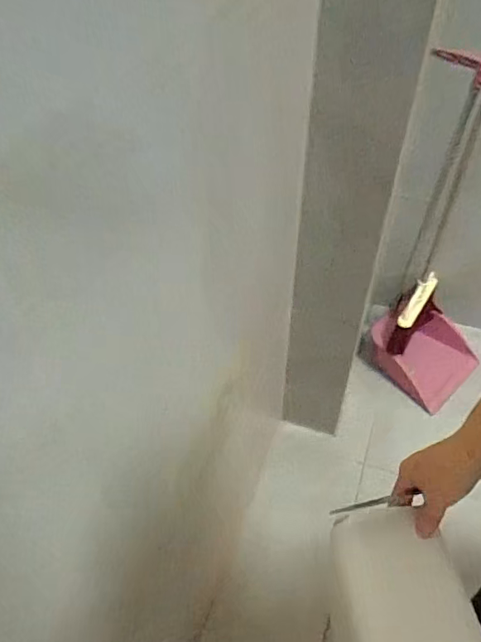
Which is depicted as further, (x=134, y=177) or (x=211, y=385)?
(x=211, y=385)

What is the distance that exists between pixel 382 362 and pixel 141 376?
618 millimetres

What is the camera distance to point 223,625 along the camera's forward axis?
1.03 metres

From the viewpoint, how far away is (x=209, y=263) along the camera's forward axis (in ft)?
3.29

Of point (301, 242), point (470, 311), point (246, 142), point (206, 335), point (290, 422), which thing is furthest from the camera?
point (470, 311)

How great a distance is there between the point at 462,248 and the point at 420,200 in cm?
19.2

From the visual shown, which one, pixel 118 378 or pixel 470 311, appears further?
pixel 470 311

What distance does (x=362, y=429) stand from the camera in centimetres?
127.2

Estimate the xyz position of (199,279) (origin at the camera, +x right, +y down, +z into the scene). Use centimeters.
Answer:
(-7.8, -7.9, 102.5)

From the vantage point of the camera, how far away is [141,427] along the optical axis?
1.12 meters

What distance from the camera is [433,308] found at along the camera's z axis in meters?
1.44

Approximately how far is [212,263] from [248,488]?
0.54 meters

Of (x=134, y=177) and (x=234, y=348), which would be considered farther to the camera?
(x=234, y=348)

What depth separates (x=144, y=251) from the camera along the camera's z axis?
36.53 inches

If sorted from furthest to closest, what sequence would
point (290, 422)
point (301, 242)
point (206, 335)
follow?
point (290, 422) > point (206, 335) > point (301, 242)

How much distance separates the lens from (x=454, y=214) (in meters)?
1.19

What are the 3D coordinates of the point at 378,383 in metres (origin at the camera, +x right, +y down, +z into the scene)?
(0.361, 0.164, 1.302)

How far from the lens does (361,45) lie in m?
0.67

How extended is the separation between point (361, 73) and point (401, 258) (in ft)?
2.07

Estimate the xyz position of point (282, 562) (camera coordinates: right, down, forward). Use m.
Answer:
(0.093, 0.534, 1.100)

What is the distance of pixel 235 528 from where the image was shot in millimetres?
1138

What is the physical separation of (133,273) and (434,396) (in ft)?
2.73

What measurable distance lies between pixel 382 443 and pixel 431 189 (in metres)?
0.63
